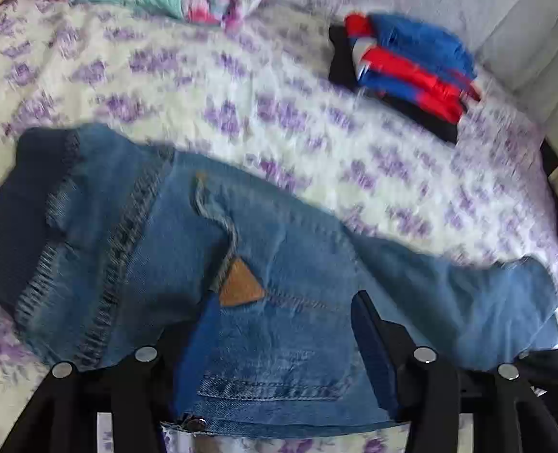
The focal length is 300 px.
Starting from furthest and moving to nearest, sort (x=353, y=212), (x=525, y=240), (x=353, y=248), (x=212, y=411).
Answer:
(x=525, y=240) → (x=353, y=212) → (x=353, y=248) → (x=212, y=411)

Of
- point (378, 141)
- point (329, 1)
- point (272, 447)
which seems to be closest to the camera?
point (272, 447)

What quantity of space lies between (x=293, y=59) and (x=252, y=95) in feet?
0.567

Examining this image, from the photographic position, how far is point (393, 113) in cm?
45.9

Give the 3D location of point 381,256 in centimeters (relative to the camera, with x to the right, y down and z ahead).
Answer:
(7.4, 2.2, 20.6)

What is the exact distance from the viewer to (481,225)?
0.395 metres

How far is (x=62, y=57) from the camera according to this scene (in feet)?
0.735

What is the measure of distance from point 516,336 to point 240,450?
13.58 inches

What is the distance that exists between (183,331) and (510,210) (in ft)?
2.216

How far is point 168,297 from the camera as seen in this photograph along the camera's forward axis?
0.126 m

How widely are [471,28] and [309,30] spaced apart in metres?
0.505

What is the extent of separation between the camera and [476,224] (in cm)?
38.9

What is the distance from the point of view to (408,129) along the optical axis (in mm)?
448

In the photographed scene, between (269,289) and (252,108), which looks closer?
(269,289)

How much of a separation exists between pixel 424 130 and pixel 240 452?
0.542 m

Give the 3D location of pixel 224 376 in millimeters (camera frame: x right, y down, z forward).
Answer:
(-25, 68, 121)

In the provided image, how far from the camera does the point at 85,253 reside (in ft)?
0.369

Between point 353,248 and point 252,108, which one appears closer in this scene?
point 353,248

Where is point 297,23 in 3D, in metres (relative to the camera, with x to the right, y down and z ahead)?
(0.039, -0.447, 0.543)

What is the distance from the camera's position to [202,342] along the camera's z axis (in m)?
0.091

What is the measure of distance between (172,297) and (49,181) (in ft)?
0.274

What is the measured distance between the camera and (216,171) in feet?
0.562

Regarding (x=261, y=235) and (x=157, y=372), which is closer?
(x=157, y=372)
